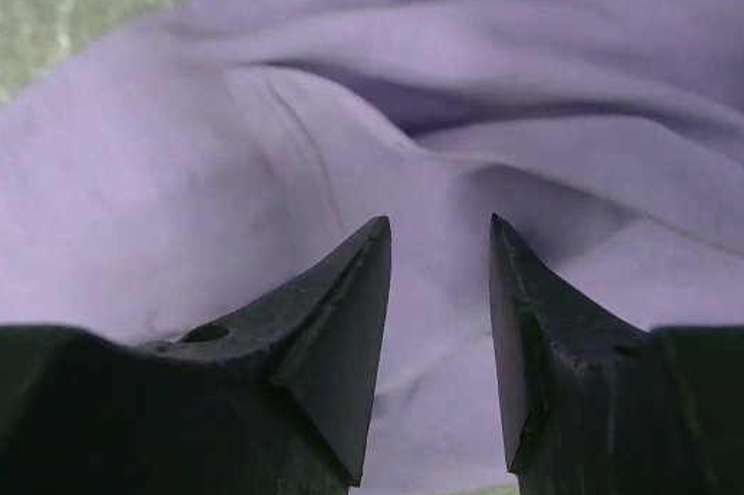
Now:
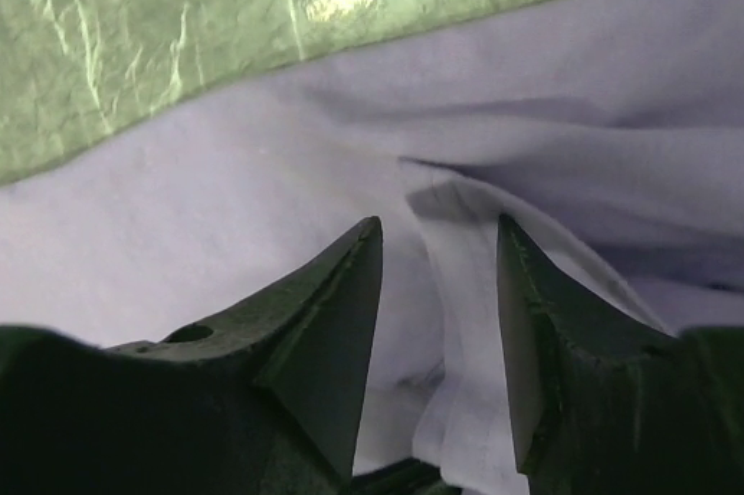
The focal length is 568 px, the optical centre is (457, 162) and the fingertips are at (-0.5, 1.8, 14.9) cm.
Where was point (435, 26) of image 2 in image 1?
out of view
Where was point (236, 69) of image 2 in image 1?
[114, 25]
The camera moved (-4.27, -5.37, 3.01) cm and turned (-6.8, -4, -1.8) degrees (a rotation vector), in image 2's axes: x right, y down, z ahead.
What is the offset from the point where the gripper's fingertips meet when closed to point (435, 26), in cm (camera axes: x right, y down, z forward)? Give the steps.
In image 1: out of view, so can't triangulate
Depth by eye ≈ 16.0 cm
Right of the camera = (x - centre x) × depth / focal length = (435 - 457) × 16.0 / 568 = -0.6 cm
Down from the camera = (y - centre y) × depth / focal length = (26 - 162) × 16.0 / 568 = -3.8 cm
From the fingertips = (right, down, depth) - fingertips = (-0.6, -3.8, 16.0) - (-0.5, 1.8, 14.9) = (-0.1, -5.6, 1.1) cm
Between the fingers? no
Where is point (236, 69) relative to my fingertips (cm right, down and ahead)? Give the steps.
In image 1: (114, 25)
Lens distortion: small
Corrected for the turn = (114, 25) rotated by (6.8, 4, 1.8) degrees = (160, -52)
Disparity in y = -52 - 69 = -121 px
Pixels from centre = -52 - 162 = -214 px
Depth = (focal length × move down - pixels from centre × move ahead) / disparity = (568 × (-5.37) - (-214) × 3.01) / (-121) = (-3050.16 - (-644.14)) / (-121) = -2406.02 / (-121) = 19.9 cm
Right of the camera = (x - centre x) × depth / focal length = (236 - 457) × 19.9 / 568 = -7.7 cm
Down from the camera = (y - centre y) × depth / focal length = (69 - 162) × 19.9 / 568 = -3.3 cm
From the fingertips = (right, down, depth) - fingertips = (-7.7, -3.3, 19.9) - (-0.5, 1.8, 14.9) = (-7.2, -5.1, 5.0) cm
Between the fingers? no
